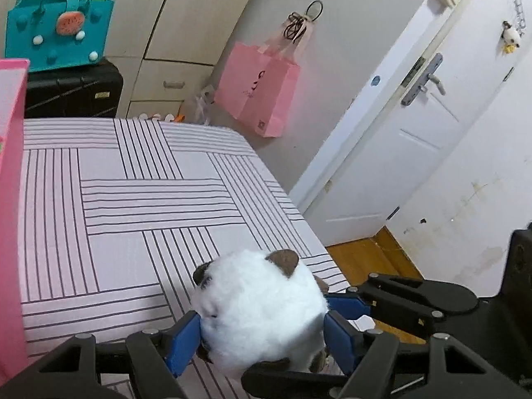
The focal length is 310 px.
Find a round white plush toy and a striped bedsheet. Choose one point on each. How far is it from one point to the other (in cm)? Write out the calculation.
Round white plush toy: pixel (257, 312), depth ≈ 14.4 cm
Striped bedsheet: pixel (126, 189), depth ≈ 30.9 cm
Offset across the image ≈ 17.2 cm
Depth offset = 30.9 - 14.4 = 16.5 cm
Total distance = √(offset across the image² + depth offset²) = √(17.2² + 16.5²) = 23.8 cm
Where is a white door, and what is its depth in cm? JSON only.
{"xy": [413, 127], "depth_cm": 99.7}
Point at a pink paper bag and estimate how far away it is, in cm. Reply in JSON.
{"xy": [257, 94], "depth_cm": 93.9}
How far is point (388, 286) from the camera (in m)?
0.207
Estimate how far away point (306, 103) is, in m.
0.896
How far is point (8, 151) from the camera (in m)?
0.145
